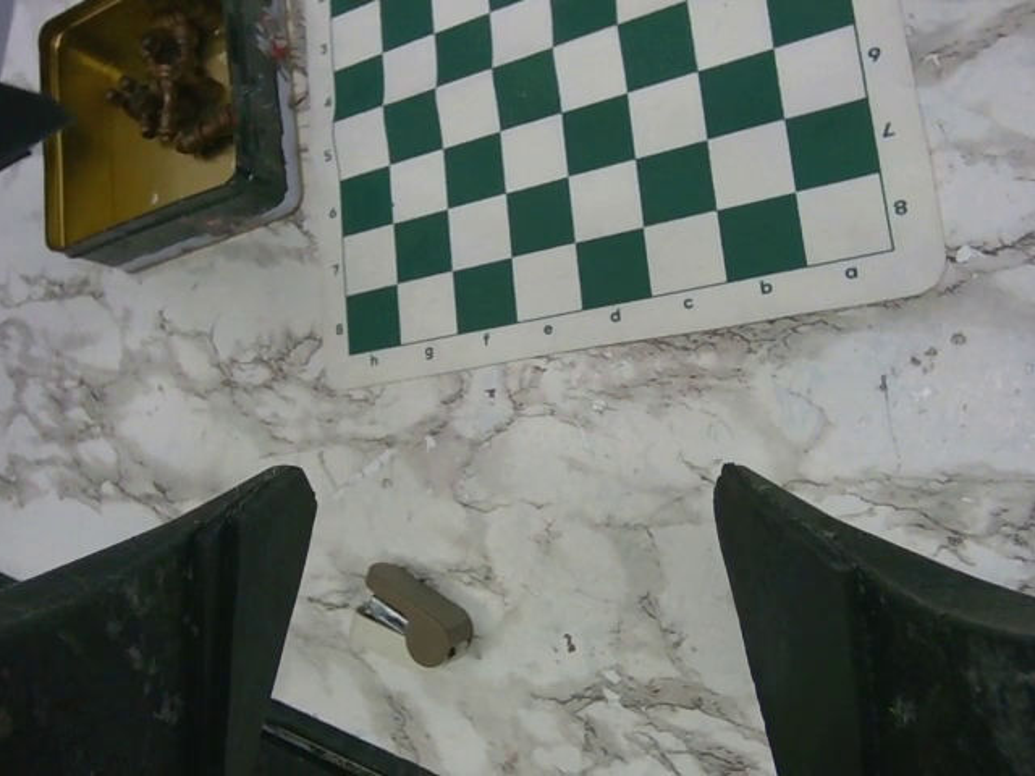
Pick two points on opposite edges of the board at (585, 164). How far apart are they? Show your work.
True size ≈ 34.3 cm
Endpoints: (307, 196), (923, 127)
Size in pixels = √((923 − 307)² + (196 − 127)²) = 620 px
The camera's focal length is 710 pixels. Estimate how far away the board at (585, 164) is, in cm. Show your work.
Distance from the camera = focal length × true size ÷ size in pixels = 710 × 34.3 ÷ 620 = 39.3 cm
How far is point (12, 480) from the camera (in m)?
0.540
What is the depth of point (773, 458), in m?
0.327
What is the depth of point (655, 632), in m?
0.342
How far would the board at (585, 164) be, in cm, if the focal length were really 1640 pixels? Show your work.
Distance from the camera = focal length × true size ÷ size in pixels = 1640 × 34.3 ÷ 620 = 90.7 cm
